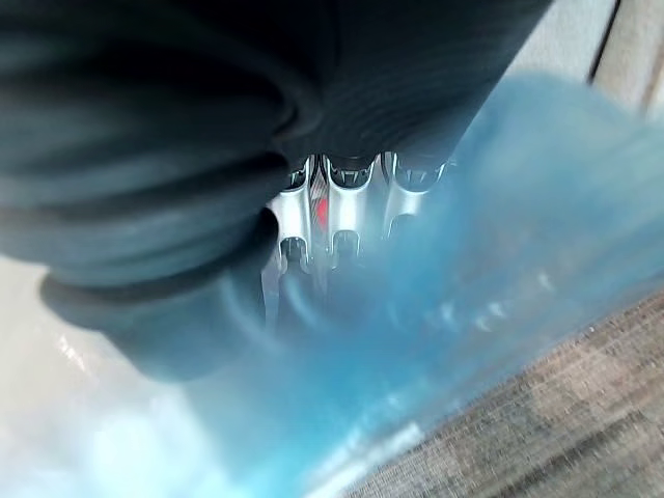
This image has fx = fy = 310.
Tell me the distance from the viewpoint to the point at (380, 129).
Answer: ~9.6 centimeters
Tell me the distance from the viewpoint to the point at (261, 107).
Answer: ~7.5 centimeters
Tell me the distance from the viewpoint to the point at (380, 121).
Answer: ~9.4 centimeters
Tell me the distance from the viewpoint to the point at (184, 227).
Answer: ~8.4 centimeters
Tell me the distance from the viewpoint to the point at (404, 90).
Answer: ~8.5 centimeters
